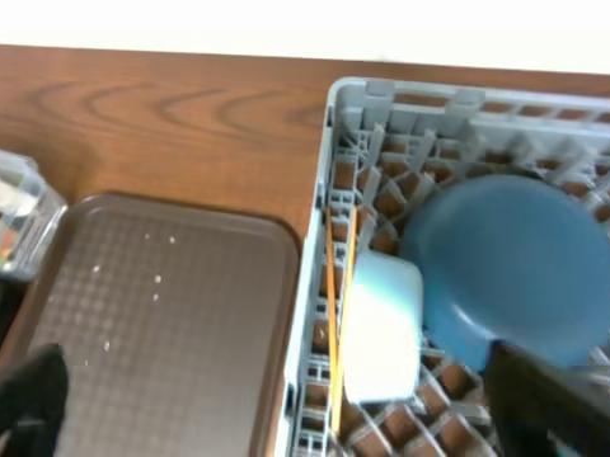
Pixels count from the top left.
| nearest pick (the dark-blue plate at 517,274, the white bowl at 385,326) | The white bowl |
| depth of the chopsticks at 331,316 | 44.5 centimetres |
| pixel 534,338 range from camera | 35.1 centimetres |
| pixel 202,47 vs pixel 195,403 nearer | Pixel 195,403 |
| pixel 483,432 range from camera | 41.5 centimetres |
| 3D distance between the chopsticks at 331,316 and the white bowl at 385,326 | 16.9 centimetres |
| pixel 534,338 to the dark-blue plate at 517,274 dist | 5.3 centimetres |
